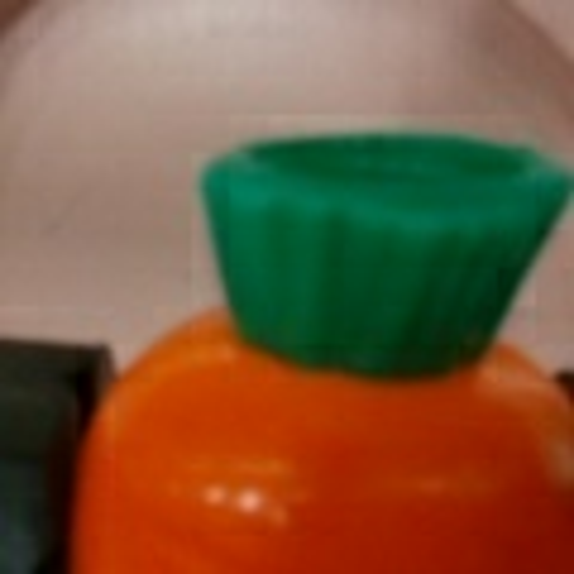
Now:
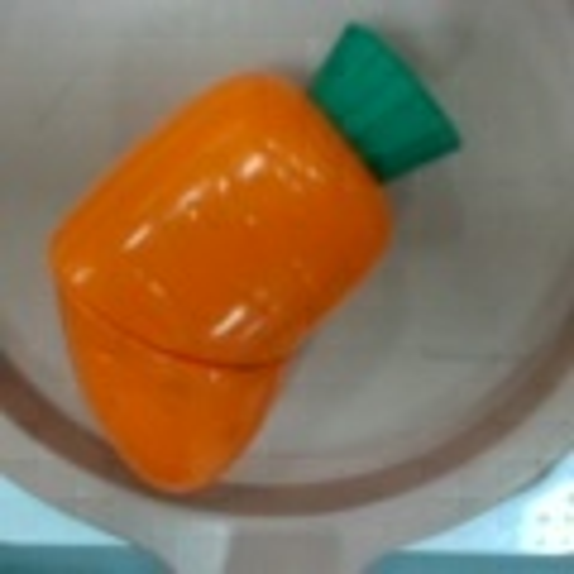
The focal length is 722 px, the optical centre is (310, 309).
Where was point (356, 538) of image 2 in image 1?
out of view
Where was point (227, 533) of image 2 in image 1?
out of view
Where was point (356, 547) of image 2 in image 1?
out of view
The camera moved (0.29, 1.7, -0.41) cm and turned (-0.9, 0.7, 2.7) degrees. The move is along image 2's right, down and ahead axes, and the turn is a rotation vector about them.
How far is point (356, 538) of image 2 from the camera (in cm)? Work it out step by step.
Same point in image 1: out of view, so can't triangulate
Depth by eye ≈ 12.8 cm
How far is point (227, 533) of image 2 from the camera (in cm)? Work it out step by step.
Same point in image 1: out of view, so can't triangulate
Depth by eye ≈ 13.2 cm
